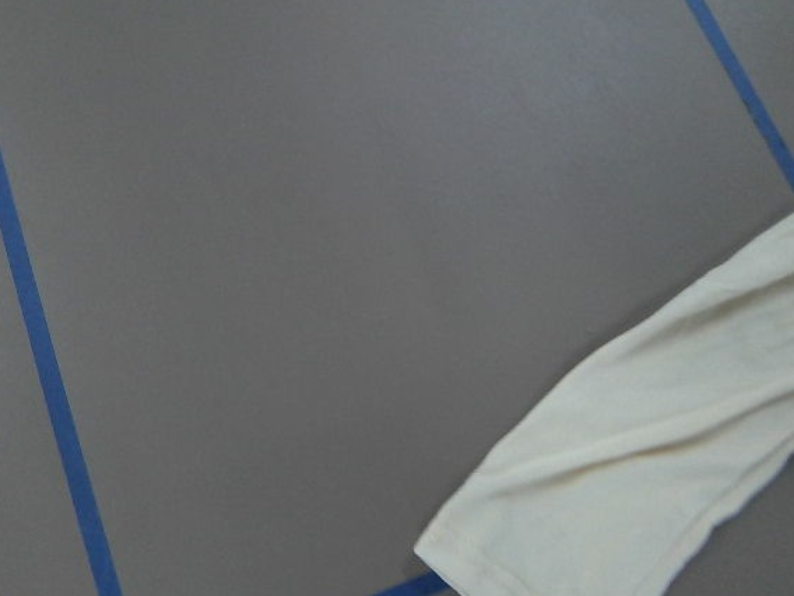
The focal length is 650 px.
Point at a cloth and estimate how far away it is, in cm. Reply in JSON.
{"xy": [578, 519], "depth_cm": 30.4}
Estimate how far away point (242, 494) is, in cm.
30.7
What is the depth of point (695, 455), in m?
0.310
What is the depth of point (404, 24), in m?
0.366
